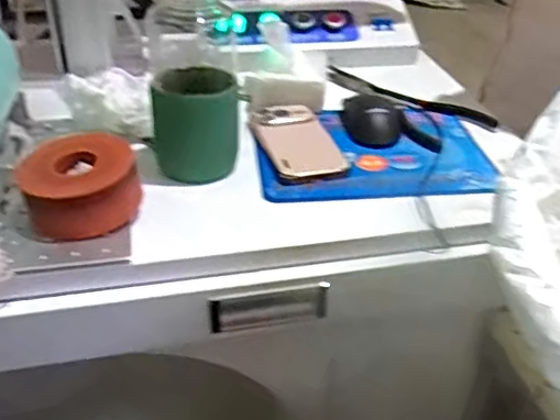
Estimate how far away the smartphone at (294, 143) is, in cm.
72.7
